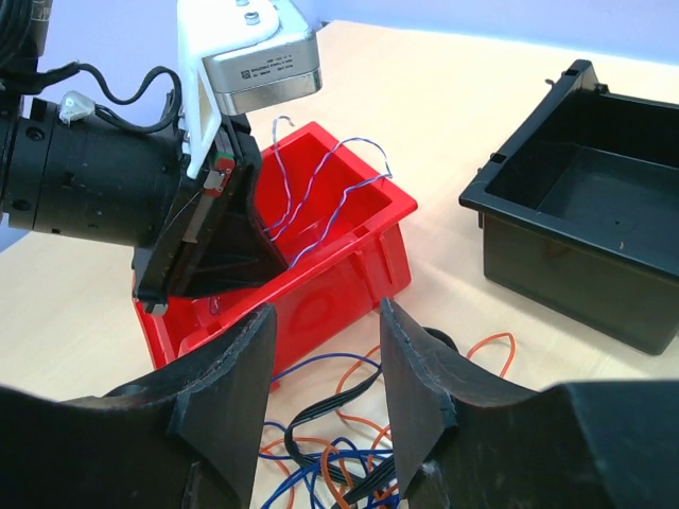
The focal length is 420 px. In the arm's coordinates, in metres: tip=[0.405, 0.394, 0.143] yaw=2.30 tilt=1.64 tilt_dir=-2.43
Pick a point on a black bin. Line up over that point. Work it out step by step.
Black bin: pixel (594, 212)
Where the gripper would land: (385, 432)
Error right in the picture ~ 0.154 m
Error up in the picture ~ 0.125 m
Picture right, in the arm's axes = (cos(yaw), sin(yaw)) = (cos(2.30), sin(2.30)) = (-0.666, 0.746)
Picture up, in the arm's axes = (-sin(yaw), cos(yaw)) = (-0.746, -0.666)
Move = error right * picture right + error up * picture up = 0.154 * (-0.666, 0.746) + 0.125 * (-0.746, -0.666) = (-0.196, 0.032) m
New position = tip + move = (0.405, 0.394) + (-0.196, 0.032) = (0.209, 0.426) m
Distance to move = sqrt((-0.196)**2 + 0.032**2) = 0.199 m
Lined up before the move (within 0.02 m)? 0.199 >= 0.02, so no
